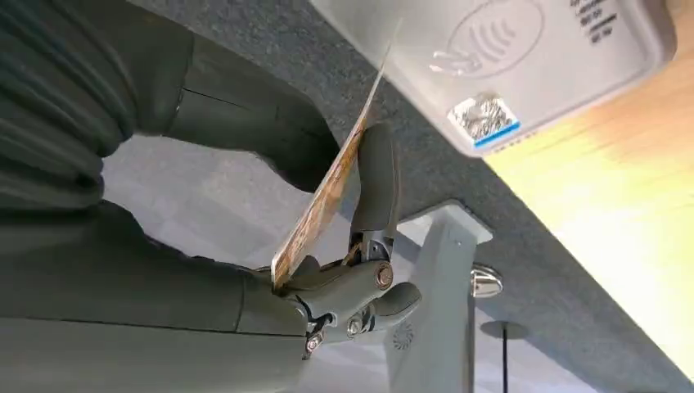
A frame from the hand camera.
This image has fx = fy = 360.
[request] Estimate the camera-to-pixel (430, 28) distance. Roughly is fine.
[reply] approx. 13 centimetres
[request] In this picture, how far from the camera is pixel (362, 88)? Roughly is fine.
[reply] approx. 106 centimetres
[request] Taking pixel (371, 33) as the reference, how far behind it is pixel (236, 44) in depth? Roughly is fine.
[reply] approx. 87 centimetres
